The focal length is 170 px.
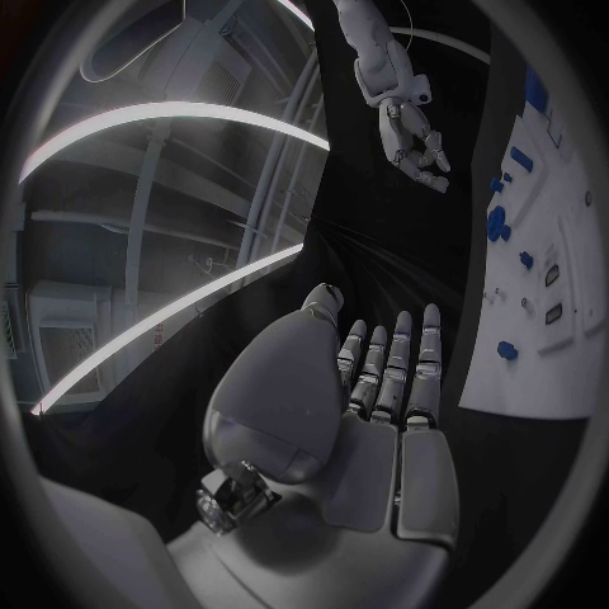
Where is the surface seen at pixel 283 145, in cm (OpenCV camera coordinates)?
(-36.7, -192.4, 218.8)

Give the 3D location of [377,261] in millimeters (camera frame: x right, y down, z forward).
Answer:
(502, -251, 1191)

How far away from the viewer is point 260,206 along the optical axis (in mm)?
2331

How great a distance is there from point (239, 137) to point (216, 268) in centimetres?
155.1

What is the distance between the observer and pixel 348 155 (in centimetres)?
134.6

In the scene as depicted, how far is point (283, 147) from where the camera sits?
7.188 ft

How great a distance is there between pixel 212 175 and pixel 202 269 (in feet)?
3.577

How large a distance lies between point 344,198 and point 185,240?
206.9cm

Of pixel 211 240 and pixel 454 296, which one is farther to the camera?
pixel 211 240

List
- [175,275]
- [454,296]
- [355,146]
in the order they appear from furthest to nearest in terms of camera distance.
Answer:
1. [175,275]
2. [355,146]
3. [454,296]

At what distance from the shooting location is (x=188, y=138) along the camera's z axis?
1.349 metres

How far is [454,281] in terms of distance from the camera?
903mm

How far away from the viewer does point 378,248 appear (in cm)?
123.3

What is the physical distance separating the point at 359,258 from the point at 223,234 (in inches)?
78.15

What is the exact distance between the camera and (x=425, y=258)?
1034 millimetres

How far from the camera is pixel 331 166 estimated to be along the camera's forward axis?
1449mm

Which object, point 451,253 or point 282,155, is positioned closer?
point 451,253

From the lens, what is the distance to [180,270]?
82.04 inches

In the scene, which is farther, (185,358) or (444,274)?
(444,274)

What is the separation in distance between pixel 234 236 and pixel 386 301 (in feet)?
7.407

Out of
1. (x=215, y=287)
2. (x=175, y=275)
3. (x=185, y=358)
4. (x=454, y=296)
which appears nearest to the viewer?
(x=185, y=358)

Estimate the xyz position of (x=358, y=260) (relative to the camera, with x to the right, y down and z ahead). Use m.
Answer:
(0.375, -0.266, 1.254)

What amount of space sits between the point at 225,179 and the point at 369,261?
2052 mm
